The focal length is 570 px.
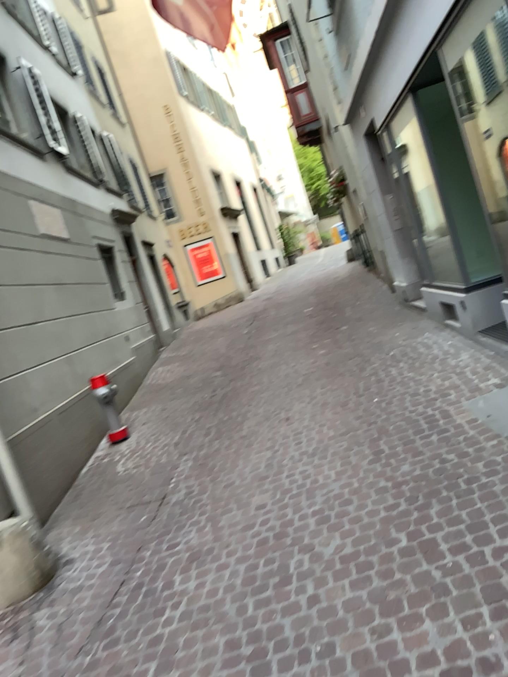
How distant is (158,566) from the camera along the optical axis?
11.1 feet

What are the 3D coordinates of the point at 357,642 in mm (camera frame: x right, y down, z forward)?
(390, 1167, 2162)

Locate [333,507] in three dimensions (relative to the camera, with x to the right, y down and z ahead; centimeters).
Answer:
(44, 97, 322)

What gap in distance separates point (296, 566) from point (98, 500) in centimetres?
245

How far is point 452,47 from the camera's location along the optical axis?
382cm

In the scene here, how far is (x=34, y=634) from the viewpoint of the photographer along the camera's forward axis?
3.13m

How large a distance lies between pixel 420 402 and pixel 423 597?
220cm

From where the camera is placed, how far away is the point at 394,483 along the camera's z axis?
10.5 feet

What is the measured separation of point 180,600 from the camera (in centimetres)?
295

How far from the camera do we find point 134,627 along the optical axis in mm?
2895

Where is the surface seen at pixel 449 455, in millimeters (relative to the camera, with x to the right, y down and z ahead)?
(1123, 682, 3270)

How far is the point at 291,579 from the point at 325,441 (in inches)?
64.1

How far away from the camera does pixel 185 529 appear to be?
372 cm

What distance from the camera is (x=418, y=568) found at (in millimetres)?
2412

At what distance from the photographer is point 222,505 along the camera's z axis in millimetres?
3855
